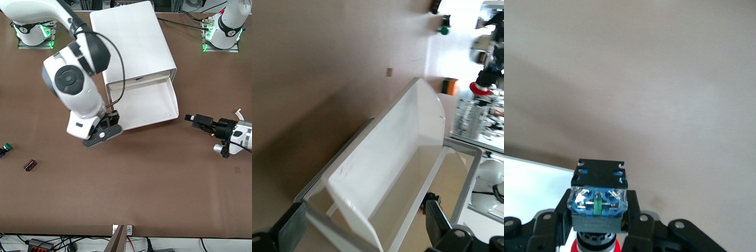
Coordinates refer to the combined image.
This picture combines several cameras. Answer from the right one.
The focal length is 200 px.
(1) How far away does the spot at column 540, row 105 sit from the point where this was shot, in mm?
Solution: Its depth is about 407 mm.
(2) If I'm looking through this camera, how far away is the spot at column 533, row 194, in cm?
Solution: It's roughly 28.1 cm from the lens.
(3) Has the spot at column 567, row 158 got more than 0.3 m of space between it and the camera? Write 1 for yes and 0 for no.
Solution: 1
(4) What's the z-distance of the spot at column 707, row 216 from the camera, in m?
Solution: About 0.403 m from the camera.
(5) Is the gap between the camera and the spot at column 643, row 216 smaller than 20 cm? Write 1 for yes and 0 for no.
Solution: 1
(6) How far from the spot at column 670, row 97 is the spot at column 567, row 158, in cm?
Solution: It's about 24.0 cm.
